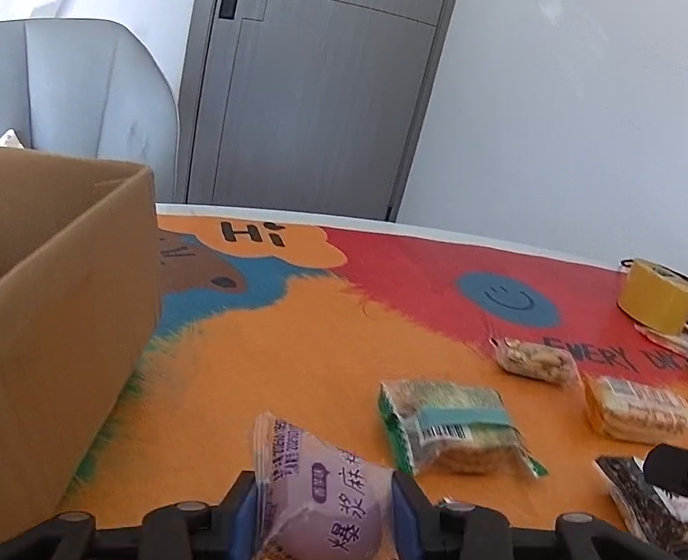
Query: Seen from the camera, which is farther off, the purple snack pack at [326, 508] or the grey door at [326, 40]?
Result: grey door
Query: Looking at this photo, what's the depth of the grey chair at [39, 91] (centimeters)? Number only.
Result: 70.7
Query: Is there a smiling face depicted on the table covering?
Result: Yes, there is.
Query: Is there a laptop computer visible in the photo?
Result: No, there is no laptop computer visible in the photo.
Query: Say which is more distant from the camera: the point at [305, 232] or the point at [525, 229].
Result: point at [525, 229]
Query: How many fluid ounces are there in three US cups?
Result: 24 fluid ounces
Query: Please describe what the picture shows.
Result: The picture shows a gripper holding a wrapped snack above a colourful table with several other packaged items, a cardboard box, and a roll of tape, with a chair and a door in the background.
